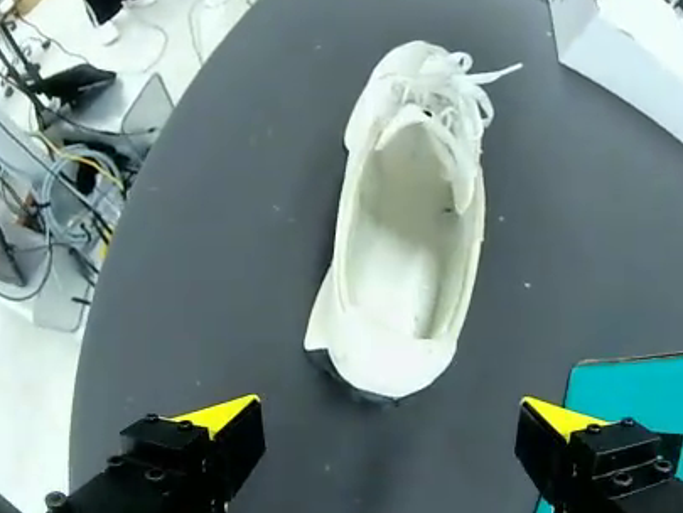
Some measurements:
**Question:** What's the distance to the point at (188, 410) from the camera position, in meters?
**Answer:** 0.229

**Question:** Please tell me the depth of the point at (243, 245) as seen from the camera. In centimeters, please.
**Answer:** 26.5

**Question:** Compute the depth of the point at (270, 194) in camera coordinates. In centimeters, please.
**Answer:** 27.8

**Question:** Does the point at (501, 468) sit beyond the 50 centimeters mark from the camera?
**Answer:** No.

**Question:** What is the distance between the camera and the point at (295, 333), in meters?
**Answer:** 0.248

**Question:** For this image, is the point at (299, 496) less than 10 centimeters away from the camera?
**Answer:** No.

